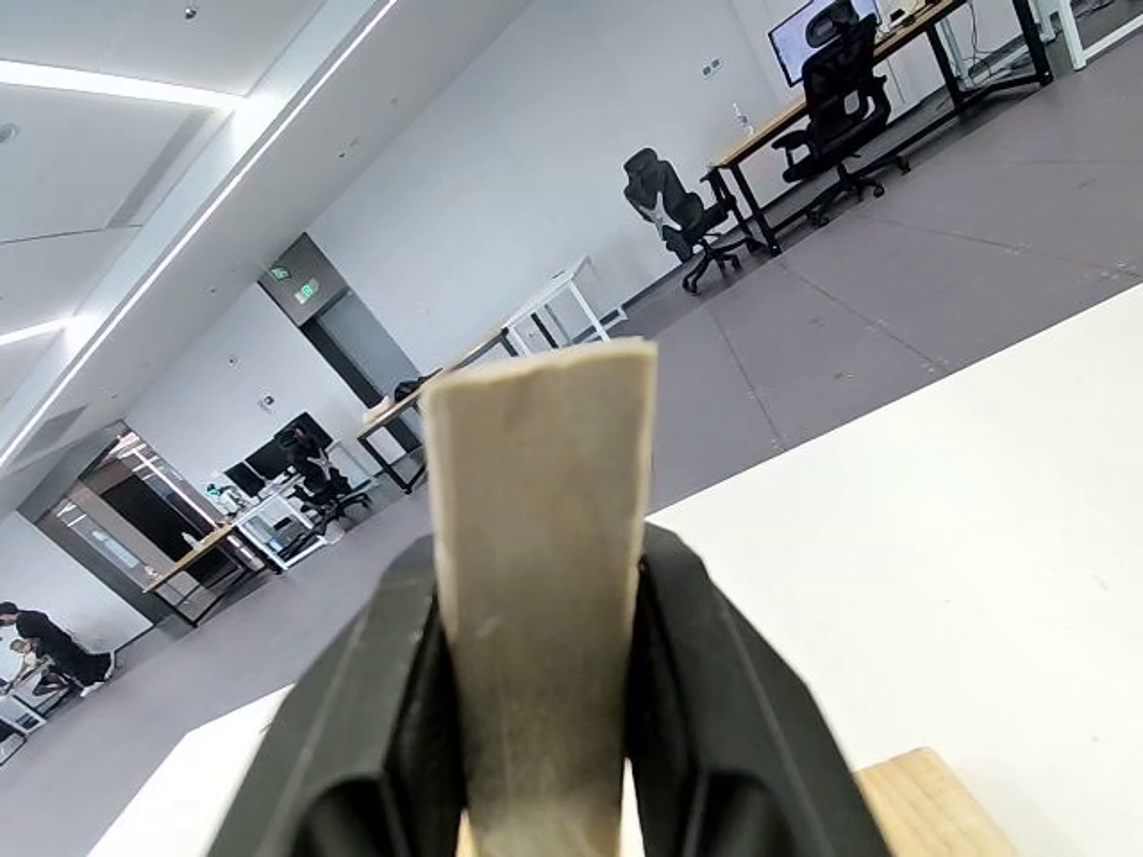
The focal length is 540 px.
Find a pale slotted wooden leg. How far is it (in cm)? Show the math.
Position in the image: (538, 438)
Edges: (440, 598), (633, 598)
Size in pixels = 633 - 440 = 193 px
Actual size ≈ 2.3 cm
Depth = focal length * actual size / size in pixels = 540 * 2.3 / 193 = 6.4 cm
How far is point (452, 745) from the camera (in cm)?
6.7
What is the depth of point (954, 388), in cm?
37.0
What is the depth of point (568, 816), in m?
0.075
